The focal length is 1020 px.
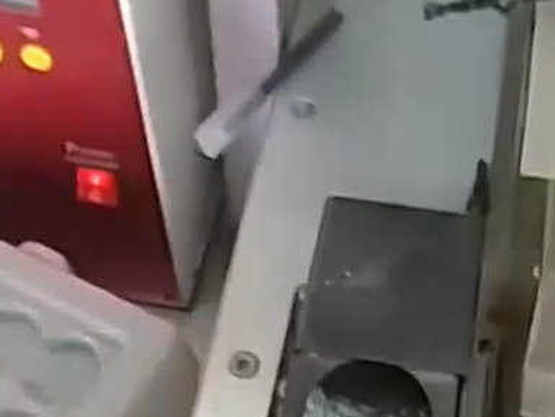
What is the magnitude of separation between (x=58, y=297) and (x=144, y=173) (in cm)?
7.1

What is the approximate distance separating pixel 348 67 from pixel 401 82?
25 mm

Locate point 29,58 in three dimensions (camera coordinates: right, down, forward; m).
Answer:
(-0.097, -0.059, 0.417)

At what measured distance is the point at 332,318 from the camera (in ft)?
1.028

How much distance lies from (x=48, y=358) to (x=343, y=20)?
0.654 ft

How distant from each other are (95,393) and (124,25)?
0.144m

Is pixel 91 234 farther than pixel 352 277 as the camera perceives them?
Yes

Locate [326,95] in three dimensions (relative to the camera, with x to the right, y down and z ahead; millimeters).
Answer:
(22, -50, 458)

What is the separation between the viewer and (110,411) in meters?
0.405

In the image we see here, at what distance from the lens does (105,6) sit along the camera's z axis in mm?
383

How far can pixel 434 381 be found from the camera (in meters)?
0.302

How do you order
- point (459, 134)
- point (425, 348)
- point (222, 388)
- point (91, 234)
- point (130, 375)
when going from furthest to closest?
point (91, 234) > point (459, 134) > point (130, 375) > point (222, 388) > point (425, 348)

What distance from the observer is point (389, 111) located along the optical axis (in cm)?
45.7

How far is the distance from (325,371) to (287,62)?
0.622ft

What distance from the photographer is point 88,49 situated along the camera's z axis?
40.5 cm

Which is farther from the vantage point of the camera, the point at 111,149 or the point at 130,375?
the point at 111,149

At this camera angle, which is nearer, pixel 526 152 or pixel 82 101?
pixel 526 152

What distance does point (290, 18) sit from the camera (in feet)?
1.601

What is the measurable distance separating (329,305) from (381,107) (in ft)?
0.534

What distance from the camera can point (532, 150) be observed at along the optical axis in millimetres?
375

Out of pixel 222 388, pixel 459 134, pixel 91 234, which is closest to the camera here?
pixel 222 388

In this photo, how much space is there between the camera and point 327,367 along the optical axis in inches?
12.40

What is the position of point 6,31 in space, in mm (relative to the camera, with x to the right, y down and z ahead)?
(-104, -68, 410)
